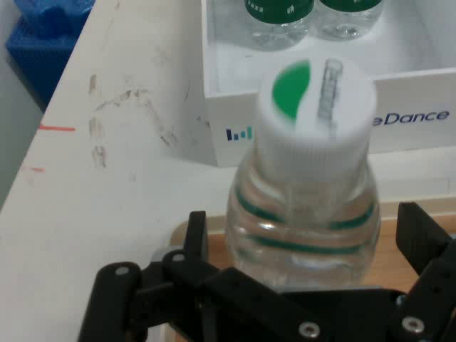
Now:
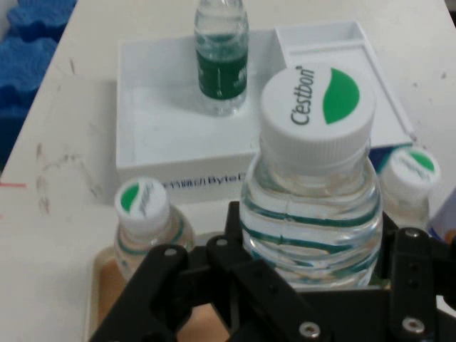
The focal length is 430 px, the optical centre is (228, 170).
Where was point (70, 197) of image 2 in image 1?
[133, 147]
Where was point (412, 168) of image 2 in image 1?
out of view
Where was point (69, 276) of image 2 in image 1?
[134, 258]
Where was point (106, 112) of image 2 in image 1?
[179, 35]
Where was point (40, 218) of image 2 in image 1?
[94, 174]
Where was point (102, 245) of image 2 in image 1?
[179, 215]
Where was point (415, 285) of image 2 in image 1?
on the gripper
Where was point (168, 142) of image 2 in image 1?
[267, 72]
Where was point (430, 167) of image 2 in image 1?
out of view
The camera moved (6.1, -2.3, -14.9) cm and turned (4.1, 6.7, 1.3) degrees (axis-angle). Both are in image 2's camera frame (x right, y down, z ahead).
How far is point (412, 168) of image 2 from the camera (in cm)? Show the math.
Same point in image 1: out of view, so can't triangulate
Depth ≈ 26.9 cm
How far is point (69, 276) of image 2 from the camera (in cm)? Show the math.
Same point in image 1: (134, 258)
Lens distortion: small
Without the rotation = (134, 258) rotated by (-4.1, -6.7, -1.3) degrees = (80, 297)
Disparity in y = 297 - 276 = 21 px
Pixels from centre = 297 - 170 = 127 px
Depth = (focal length · move down - pixels from centre · move ahead) / disparity = (430 · (-2.3) - 127 · (-14.9)) / 21 = (-989 - (-1892.3)) / 21 = 903.3 / 21 = 43.0 cm
